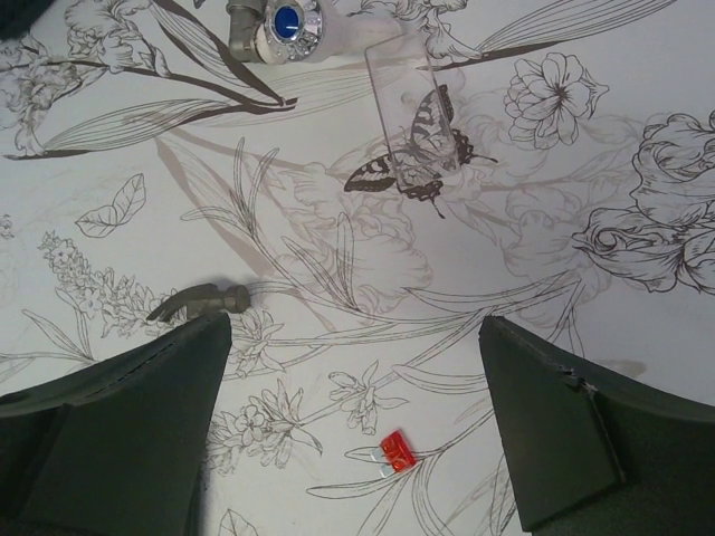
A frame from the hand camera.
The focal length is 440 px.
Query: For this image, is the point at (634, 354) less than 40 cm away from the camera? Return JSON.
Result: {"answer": true}
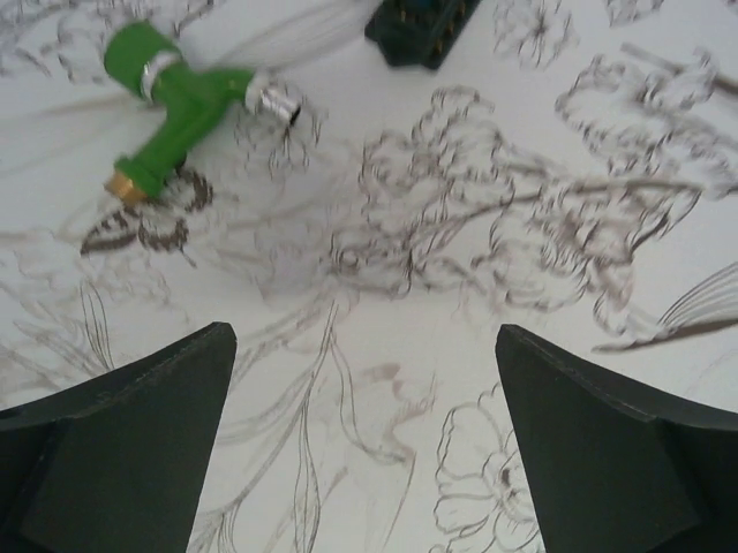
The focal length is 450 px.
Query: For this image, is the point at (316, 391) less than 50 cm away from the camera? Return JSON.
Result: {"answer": true}
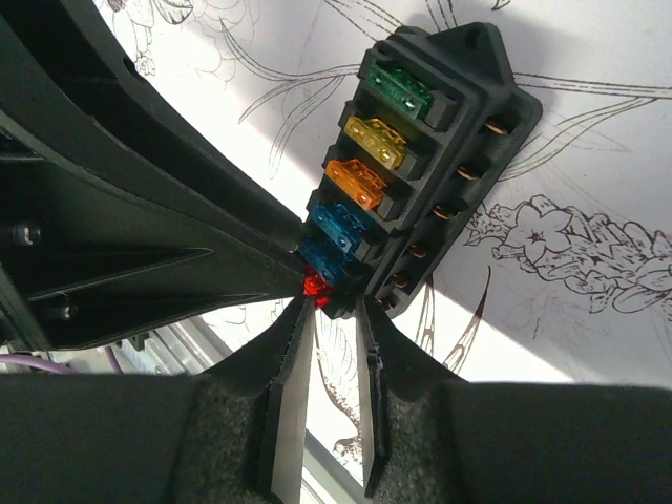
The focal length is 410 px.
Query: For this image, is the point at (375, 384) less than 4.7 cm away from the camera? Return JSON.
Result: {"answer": false}
